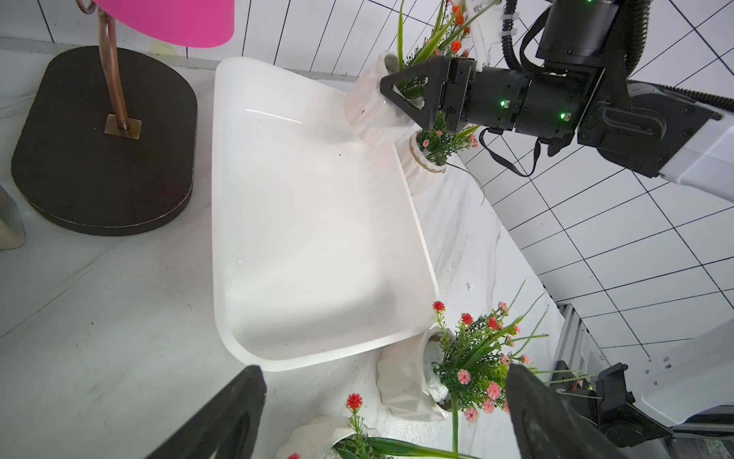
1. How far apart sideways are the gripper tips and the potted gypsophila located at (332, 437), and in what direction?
1.4 in to the left.
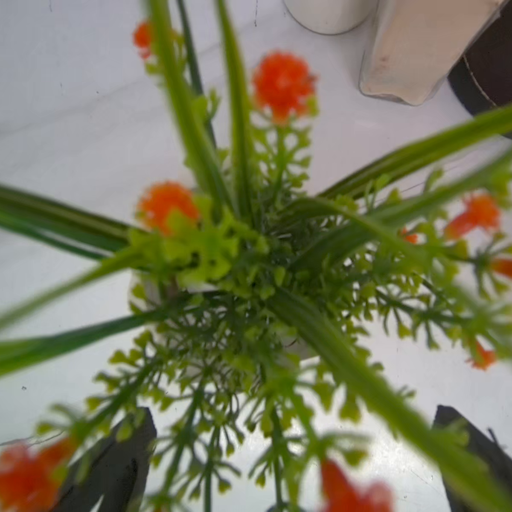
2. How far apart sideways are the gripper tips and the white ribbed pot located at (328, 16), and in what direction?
1.0 in to the right.
